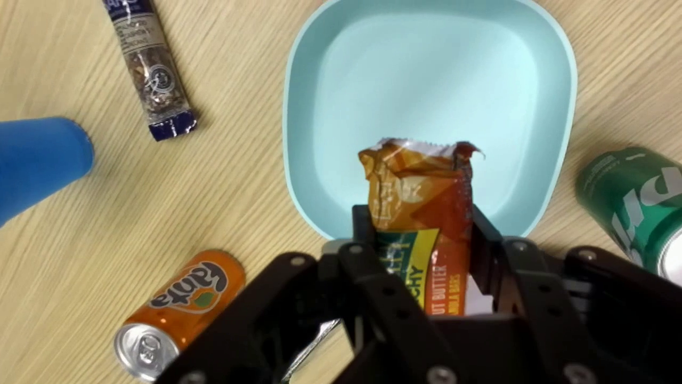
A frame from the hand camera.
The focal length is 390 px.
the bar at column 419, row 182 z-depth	14 cm.
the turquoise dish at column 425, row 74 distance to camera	28 cm.
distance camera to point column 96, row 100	34 cm.
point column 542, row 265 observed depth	12 cm.
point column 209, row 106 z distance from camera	32 cm.
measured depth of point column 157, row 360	27 cm.
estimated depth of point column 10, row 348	47 cm.
